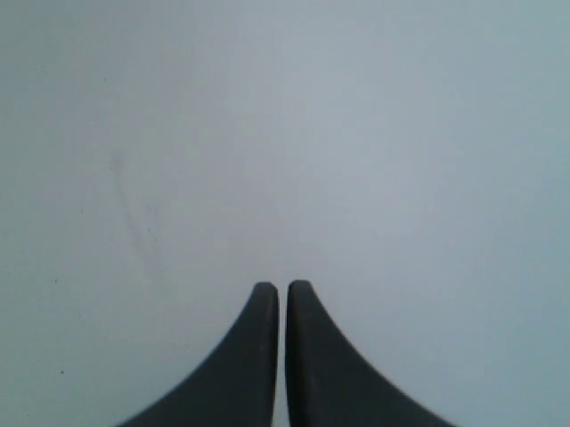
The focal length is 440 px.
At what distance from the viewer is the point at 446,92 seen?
28.4 centimetres

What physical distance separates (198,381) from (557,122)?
11.63 inches

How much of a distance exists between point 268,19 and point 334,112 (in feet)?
0.248

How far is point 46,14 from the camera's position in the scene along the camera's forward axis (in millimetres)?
272

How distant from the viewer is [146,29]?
0.900 ft

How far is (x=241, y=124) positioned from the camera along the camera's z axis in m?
0.265

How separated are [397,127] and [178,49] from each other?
14.4 centimetres

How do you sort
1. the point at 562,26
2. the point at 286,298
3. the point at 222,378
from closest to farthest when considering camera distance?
the point at 222,378 → the point at 286,298 → the point at 562,26

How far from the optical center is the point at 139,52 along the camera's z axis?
27.0cm

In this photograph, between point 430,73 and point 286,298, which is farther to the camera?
point 430,73

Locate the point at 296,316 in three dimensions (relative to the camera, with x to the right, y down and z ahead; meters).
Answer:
(0.003, 0.026, 0.095)

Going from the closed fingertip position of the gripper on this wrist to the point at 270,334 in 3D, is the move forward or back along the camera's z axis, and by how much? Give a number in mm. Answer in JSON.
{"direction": "back", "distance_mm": 32}

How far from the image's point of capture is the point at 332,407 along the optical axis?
6.3 centimetres

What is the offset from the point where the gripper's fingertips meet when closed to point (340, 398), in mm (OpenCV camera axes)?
(9, -1, -54)

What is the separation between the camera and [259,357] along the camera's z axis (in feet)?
0.260

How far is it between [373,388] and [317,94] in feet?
0.740

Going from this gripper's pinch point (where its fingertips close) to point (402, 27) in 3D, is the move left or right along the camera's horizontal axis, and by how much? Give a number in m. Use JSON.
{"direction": "right", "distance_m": 0.080}

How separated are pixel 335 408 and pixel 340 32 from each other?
26.5cm

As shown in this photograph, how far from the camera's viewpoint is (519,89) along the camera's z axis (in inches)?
11.36

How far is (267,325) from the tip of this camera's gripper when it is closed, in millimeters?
29

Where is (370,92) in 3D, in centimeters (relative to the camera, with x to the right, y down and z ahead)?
(5.6, -6.5, 27.9)

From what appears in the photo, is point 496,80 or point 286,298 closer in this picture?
point 286,298

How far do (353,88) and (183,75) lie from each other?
106 mm

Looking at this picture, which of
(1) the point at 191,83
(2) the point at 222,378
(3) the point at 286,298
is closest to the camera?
(2) the point at 222,378

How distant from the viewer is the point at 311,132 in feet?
0.879

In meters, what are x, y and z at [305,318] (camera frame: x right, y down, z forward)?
(0.005, 0.026, 0.094)

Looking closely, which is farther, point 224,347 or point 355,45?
point 355,45
